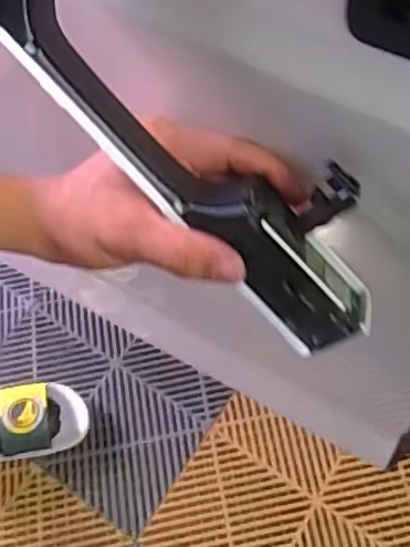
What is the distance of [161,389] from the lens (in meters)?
1.207

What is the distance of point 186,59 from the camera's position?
33.9cm

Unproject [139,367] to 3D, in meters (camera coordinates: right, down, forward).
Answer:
(-0.110, 0.155, 1.225)

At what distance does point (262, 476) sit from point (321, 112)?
89.9 centimetres

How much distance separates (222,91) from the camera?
342 millimetres

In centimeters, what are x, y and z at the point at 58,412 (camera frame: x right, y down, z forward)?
(-23.4, 21.6, 115.7)

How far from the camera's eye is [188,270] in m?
0.337

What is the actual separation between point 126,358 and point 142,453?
0.160 m

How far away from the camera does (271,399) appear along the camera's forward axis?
0.854m

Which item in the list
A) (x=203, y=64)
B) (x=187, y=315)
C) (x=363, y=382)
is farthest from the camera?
(x=187, y=315)

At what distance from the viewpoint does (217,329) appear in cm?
83.1

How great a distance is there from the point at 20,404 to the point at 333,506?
50.8 centimetres

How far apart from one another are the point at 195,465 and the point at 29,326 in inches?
15.30

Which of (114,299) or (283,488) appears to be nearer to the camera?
(114,299)

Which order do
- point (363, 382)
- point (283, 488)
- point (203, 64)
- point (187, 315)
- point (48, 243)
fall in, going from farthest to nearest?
1. point (283, 488)
2. point (187, 315)
3. point (363, 382)
4. point (48, 243)
5. point (203, 64)

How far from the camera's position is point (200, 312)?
83.0 cm

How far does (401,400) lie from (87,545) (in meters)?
0.599

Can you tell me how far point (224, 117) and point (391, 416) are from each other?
0.493 metres

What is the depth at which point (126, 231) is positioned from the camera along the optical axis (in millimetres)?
344

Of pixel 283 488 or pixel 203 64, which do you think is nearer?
pixel 203 64

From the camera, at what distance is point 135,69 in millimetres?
363

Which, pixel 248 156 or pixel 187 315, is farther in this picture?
pixel 187 315

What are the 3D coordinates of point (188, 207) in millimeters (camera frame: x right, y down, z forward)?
(-8, -33, 339)
